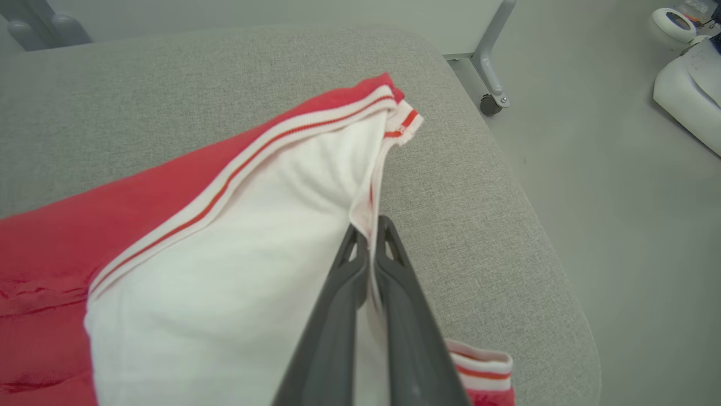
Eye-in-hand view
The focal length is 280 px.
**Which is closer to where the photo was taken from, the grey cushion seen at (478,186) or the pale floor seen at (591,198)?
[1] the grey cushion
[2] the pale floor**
[1] the grey cushion

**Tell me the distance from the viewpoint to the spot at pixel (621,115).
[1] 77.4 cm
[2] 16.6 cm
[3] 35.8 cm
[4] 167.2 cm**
[1] 77.4 cm

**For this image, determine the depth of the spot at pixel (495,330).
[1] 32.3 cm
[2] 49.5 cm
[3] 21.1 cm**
[3] 21.1 cm

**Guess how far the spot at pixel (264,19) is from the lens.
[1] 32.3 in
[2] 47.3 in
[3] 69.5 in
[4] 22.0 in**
[4] 22.0 in

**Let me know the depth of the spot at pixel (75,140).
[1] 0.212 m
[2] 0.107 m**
[1] 0.212 m

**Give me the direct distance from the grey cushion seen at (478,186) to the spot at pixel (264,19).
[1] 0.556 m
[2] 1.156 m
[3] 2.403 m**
[1] 0.556 m

